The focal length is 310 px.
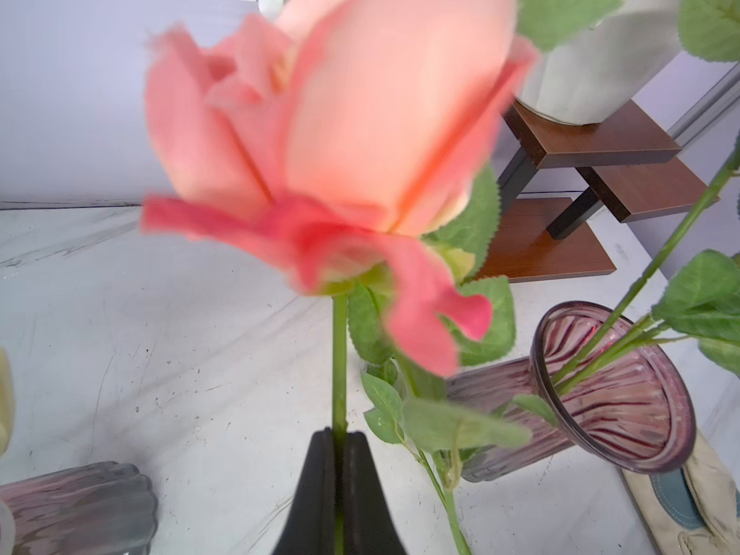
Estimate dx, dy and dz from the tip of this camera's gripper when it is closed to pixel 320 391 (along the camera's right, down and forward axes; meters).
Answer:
(-0.052, 0.079, 0.275)

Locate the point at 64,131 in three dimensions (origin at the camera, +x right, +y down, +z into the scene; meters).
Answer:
(-0.374, -0.167, 0.346)

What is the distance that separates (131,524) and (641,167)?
0.663 metres

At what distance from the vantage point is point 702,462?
0.407 m

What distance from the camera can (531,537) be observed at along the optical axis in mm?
345

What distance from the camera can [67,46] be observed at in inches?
11.19

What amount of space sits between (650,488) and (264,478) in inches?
17.14

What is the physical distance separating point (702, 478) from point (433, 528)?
1.073 feet

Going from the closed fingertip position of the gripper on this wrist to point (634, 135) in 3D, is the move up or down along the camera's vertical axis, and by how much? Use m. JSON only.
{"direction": "up", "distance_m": 0.177}

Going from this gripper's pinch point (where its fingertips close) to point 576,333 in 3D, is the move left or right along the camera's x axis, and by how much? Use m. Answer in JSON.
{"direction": "right", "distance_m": 0.151}

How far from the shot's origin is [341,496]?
7.0 centimetres

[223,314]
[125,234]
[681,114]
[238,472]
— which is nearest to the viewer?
[238,472]

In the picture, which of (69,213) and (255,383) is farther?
(69,213)

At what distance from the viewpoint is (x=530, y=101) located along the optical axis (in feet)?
0.987

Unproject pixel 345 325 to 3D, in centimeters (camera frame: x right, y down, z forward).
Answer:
(-0.8, 1.3, 8.8)

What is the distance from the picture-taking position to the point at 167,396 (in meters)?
0.335

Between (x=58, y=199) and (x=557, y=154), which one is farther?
(x=58, y=199)

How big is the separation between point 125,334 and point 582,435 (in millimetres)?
452

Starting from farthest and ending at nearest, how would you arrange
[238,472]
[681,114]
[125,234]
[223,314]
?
1. [681,114]
2. [125,234]
3. [223,314]
4. [238,472]

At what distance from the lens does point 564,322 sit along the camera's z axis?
0.225 meters

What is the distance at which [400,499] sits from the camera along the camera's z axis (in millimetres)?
335

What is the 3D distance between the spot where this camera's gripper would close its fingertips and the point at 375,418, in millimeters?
291

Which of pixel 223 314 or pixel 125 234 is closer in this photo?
pixel 223 314

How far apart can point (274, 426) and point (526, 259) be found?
43.8 centimetres

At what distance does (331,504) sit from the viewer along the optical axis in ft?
0.211

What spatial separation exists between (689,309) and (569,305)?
0.056 metres

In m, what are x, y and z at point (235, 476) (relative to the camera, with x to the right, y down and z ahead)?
(-0.140, 0.193, 0.313)
